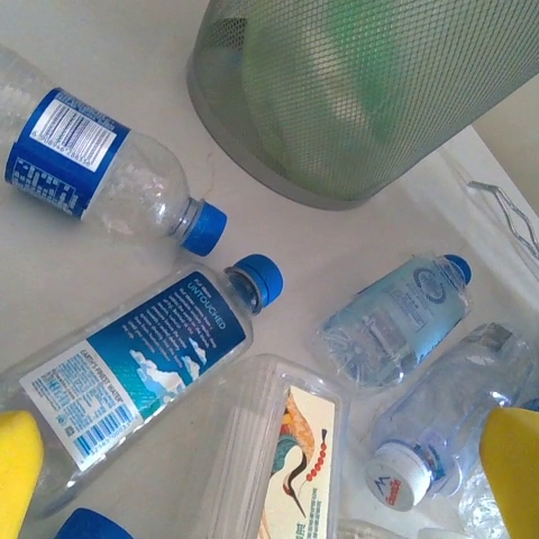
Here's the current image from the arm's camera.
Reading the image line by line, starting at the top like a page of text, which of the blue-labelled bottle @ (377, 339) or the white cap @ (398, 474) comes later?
The white cap

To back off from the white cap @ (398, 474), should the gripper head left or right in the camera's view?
Left

